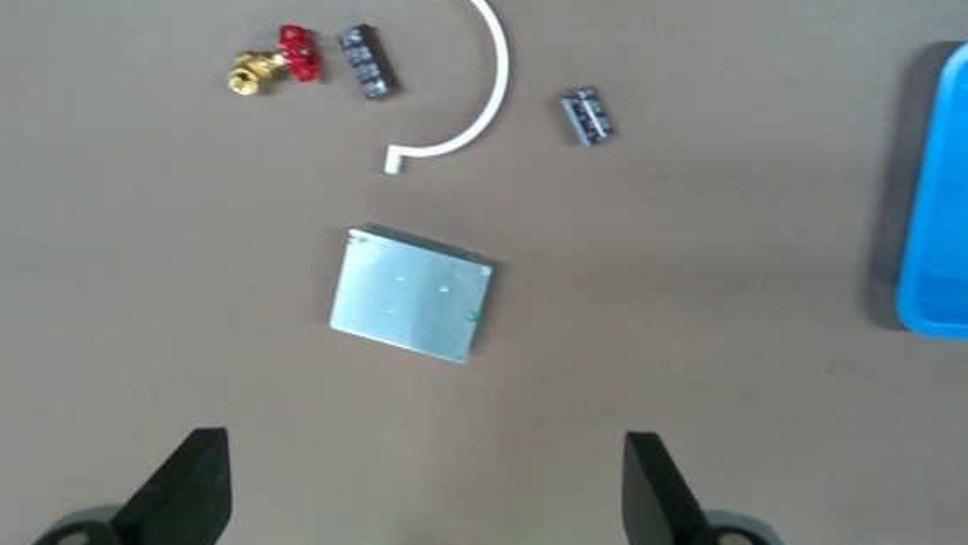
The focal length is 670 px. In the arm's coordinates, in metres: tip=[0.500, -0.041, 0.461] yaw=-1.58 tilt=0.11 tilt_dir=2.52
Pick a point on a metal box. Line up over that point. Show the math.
Metal box: pixel (409, 294)
Where the gripper would land: (488, 194)
Gap right in the image ≈ -0.072 m
Gap up in the image ≈ -0.086 m
Image right, in the arm's axes = (cos(yaw), sin(yaw)) = (cos(-1.58), sin(-1.58)) = (-0.009, -1.000)
Image up, in the arm's axes = (-sin(yaw), cos(yaw)) = (1.000, -0.009)
Move = gap right × image right + gap up × image up = -0.072 × (-0.009, -1.000) + (-0.086) × (1.000, -0.009) = (-0.085, 0.073) m
Target = tip + move = (0.500, -0.041) + (-0.085, 0.073) = (0.415, 0.032) m
Length of the move = √((-0.085)² + 0.073²) = 0.112 m
Lined up before the move (within 0.02 m)? 0.112 ≥ 0.02, so no
